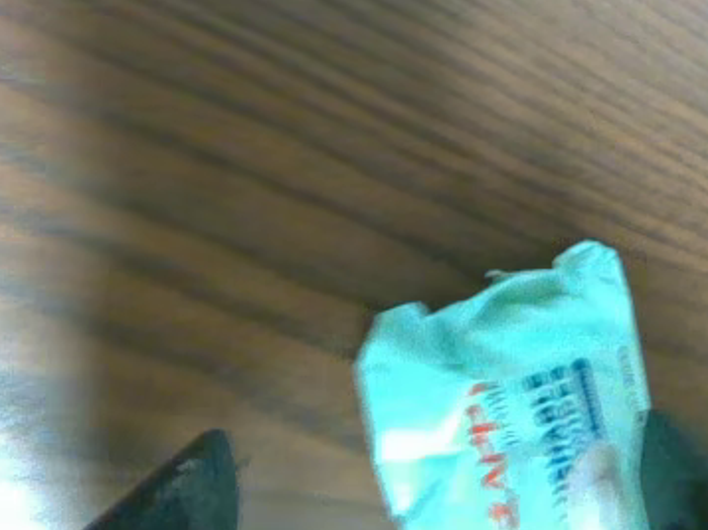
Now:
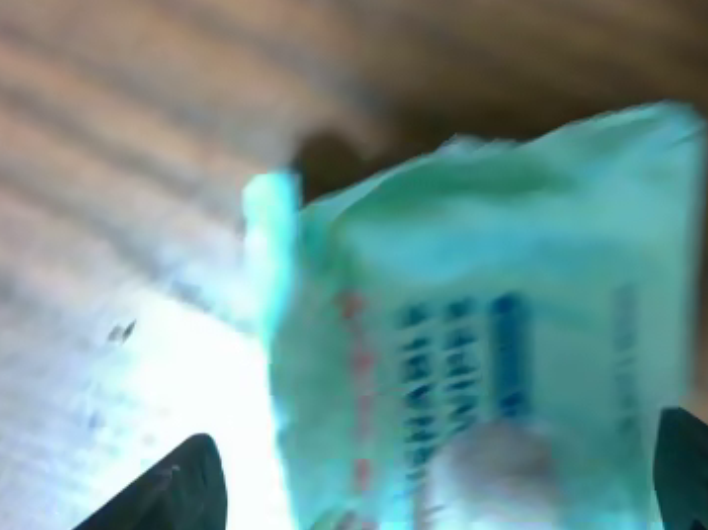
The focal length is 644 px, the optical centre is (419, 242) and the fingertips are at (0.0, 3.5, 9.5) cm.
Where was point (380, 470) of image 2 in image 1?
[526, 499]
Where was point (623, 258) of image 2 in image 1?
[615, 330]
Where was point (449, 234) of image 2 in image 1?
[530, 327]
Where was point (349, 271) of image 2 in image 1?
[482, 360]
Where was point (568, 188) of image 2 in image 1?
[569, 295]
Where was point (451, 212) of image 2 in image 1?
[522, 315]
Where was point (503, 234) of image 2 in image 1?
[556, 324]
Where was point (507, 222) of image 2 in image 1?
[554, 317]
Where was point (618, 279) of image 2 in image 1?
[617, 343]
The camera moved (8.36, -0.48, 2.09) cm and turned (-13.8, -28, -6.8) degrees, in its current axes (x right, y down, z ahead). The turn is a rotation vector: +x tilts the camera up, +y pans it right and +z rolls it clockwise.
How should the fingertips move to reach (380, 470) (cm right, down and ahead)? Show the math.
Match in image 1: (526, 499)
Lens distortion: small
Without the rotation = (526, 499) rotated by (13.8, 28, 6.8) degrees = (857, 397)
Parallax in x = 857 − 380 = 477 px
Pixels from centre = 857 − 419 = 438 px
Depth = (focal length × move right − pixels from centre × move ahead) ÷ parallax = (644 × 8.36 − 438 × 2.09) ÷ 477 = (5383.84 − 915.42) ÷ 477 = 4468.42 ÷ 477 = 9.4 cm
Right of the camera = (x − centre x) × depth ÷ focal length = (380 − 419) × 9.4 ÷ 644 = -0.6 cm
Down from the camera = (y − centre y) × depth ÷ focal length = (470 − 242) × 9.4 ÷ 644 = 3.3 cm
From the fingertips = (right, down, depth) − fingertips = (-0.6, 3.3, 9.4) − (0.0, 3.5, 9.5) = (-0.6, -0.2, -0.1) cm
Between the fingers? yes
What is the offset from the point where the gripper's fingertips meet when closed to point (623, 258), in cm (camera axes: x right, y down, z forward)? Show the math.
Match in image 1: (615, 330)
Lens distortion: small
Without the rotation = (615, 330) rotated by (13.8, 28, 6.8) degrees = (1049, 228)
Parallax in x = 1049 − 623 = 426 px
Pixels from centre = 1049 − 419 = 630 px
Depth = (focal length × move right − pixels from centre × move ahead) ÷ parallax = (644 × 8.36 − 630 × 2.09) ÷ 426 = (5383.84 − 1316.7) ÷ 426 = 4067.14 ÷ 426 = 9.5 cm
Right of the camera = (x − centre x) × depth ÷ focal length = (623 − 419) × 9.5 ÷ 644 = 3.0 cm
Down from the camera = (y − centre y) × depth ÷ focal length = (258 − 242) × 9.5 ÷ 644 = 0.2 cm
From the fingertips = (right, down, depth) − fingertips = (3.0, 0.2, 9.5) − (0.0, 3.5, 9.5) = (3.0, -3.3, 0.0) cm
Between the fingers? no
